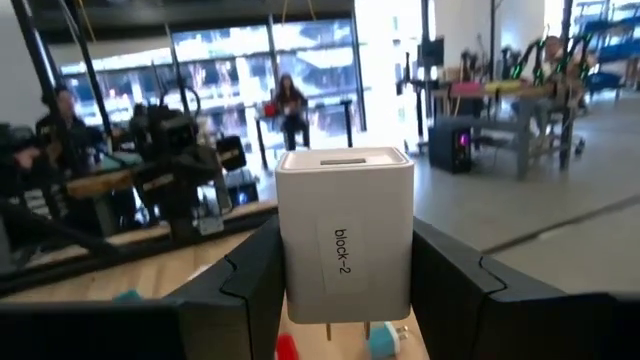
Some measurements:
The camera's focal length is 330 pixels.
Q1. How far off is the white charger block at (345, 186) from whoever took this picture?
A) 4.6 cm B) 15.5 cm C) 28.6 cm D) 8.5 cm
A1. D

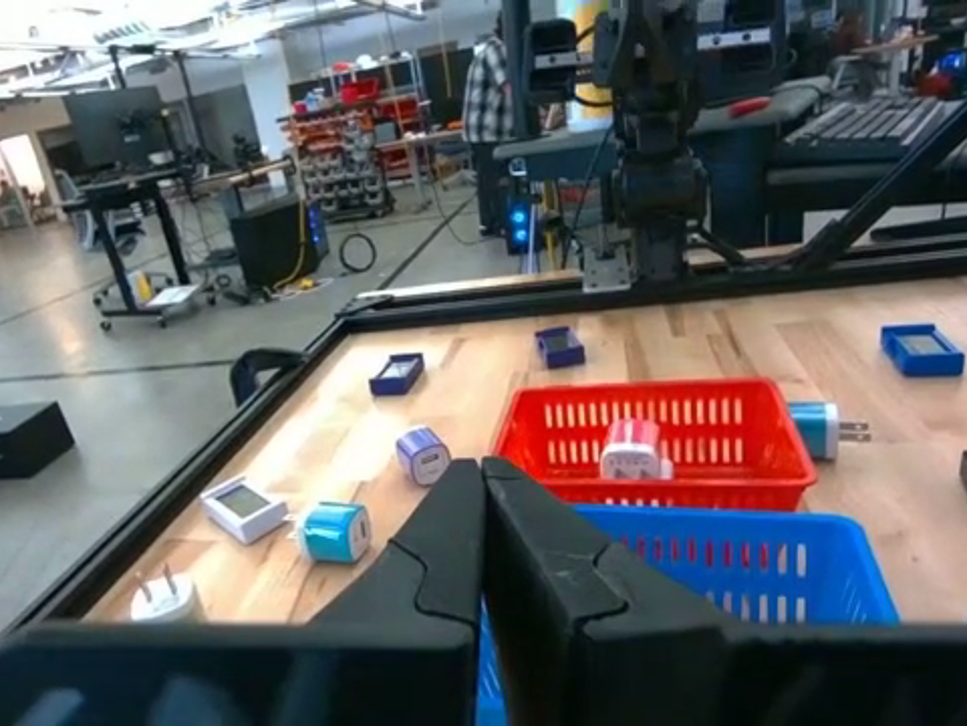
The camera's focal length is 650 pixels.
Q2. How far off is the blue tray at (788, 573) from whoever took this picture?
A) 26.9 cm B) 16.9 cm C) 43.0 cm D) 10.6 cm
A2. A

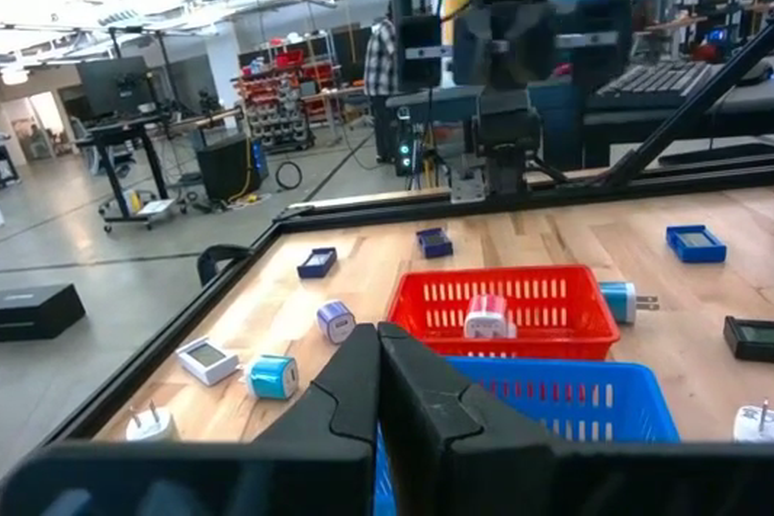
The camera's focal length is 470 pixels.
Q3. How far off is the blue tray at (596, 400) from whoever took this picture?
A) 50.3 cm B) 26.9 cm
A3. B

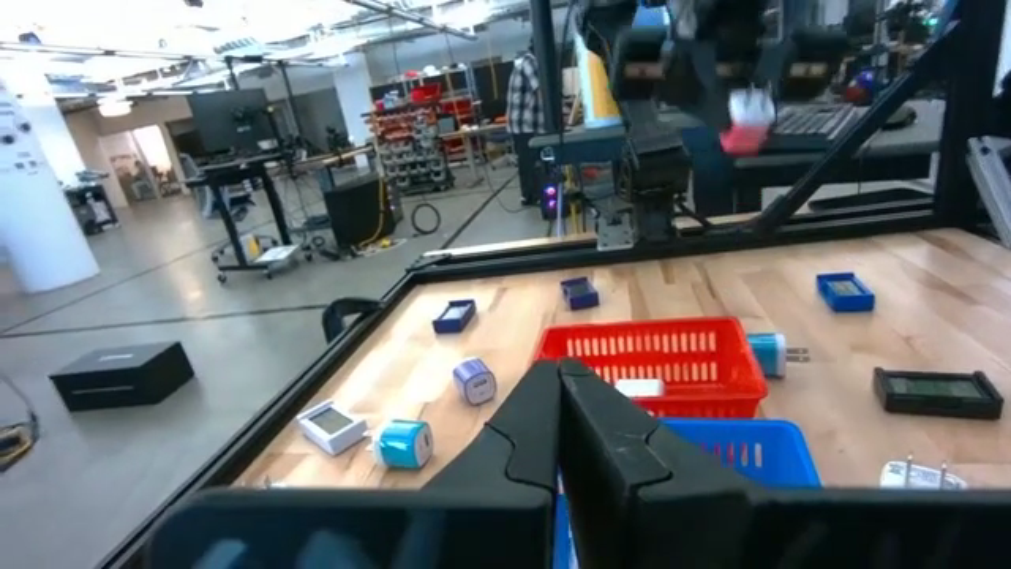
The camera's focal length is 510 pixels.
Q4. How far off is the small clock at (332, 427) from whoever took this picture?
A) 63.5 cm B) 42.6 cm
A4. B

